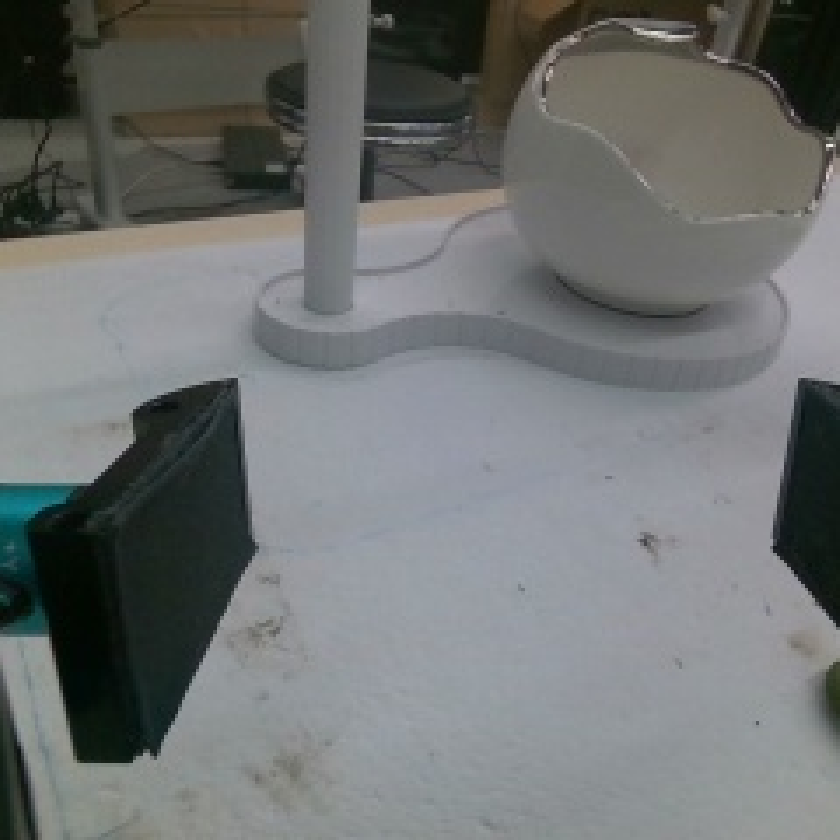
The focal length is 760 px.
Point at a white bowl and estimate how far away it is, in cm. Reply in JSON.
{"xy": [666, 166], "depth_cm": 37.0}
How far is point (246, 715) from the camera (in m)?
0.17
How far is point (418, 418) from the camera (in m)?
0.27
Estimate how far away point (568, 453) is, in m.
0.27
